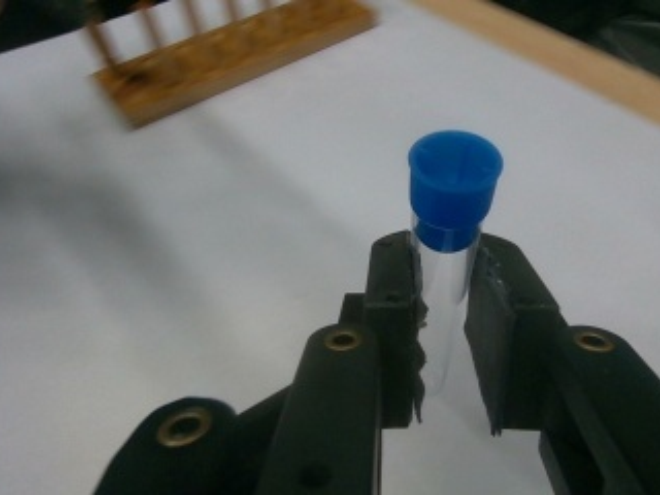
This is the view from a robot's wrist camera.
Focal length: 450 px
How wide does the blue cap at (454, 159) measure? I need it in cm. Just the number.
1.2
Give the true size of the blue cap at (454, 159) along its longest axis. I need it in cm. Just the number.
1.9
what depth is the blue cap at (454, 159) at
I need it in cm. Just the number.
6.7
